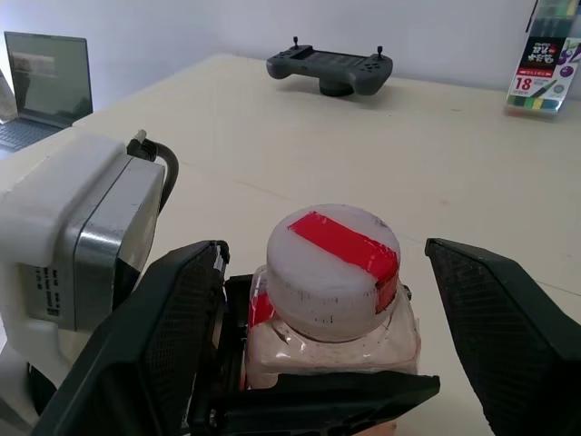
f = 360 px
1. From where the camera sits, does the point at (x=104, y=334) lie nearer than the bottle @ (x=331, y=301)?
yes
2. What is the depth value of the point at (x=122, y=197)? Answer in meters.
0.097 m
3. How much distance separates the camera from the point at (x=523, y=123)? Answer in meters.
0.483 m
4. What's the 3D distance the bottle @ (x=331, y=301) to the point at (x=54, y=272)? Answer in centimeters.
6.7 cm
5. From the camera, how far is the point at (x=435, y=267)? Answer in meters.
0.092 m
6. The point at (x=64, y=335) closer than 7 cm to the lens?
no
